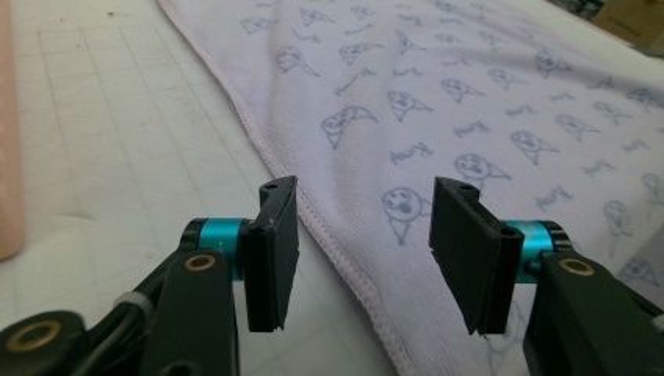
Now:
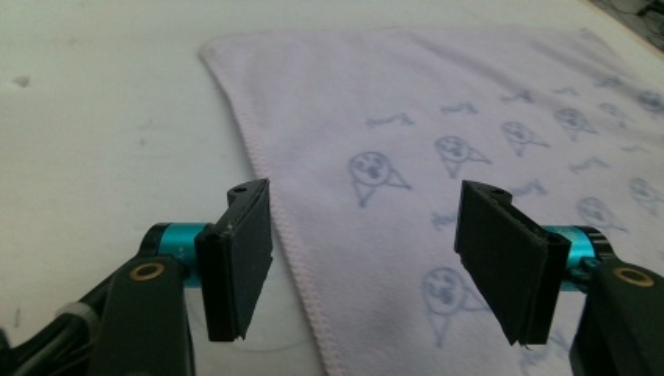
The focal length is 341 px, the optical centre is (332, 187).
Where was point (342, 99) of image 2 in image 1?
out of view
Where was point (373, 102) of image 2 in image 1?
out of view
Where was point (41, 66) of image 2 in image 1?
out of view
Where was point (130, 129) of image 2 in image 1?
out of view
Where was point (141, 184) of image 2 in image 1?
out of view
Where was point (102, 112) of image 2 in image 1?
out of view
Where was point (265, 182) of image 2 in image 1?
on the gripper
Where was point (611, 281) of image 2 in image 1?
on the gripper
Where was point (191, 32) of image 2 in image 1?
out of view
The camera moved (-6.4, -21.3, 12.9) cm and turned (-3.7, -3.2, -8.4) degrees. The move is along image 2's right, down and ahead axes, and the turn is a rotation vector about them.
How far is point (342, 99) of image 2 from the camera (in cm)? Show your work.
Match in image 1: out of view, so can't triangulate
Depth: about 18.5 cm
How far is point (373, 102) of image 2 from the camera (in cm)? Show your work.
Match in image 1: out of view, so can't triangulate
Depth: about 19.0 cm
